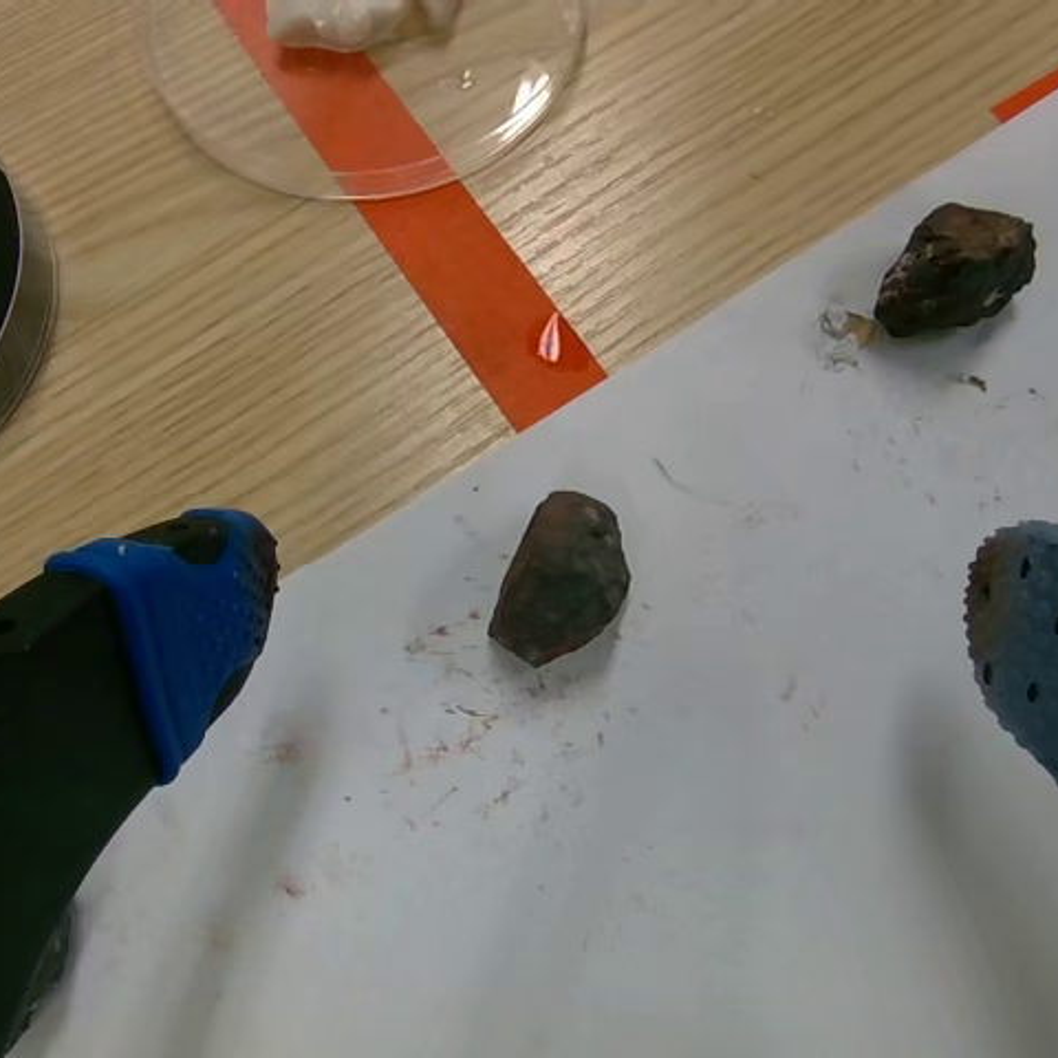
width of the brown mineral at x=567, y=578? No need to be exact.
2 centimeters.
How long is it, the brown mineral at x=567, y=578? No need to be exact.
3 centimeters.
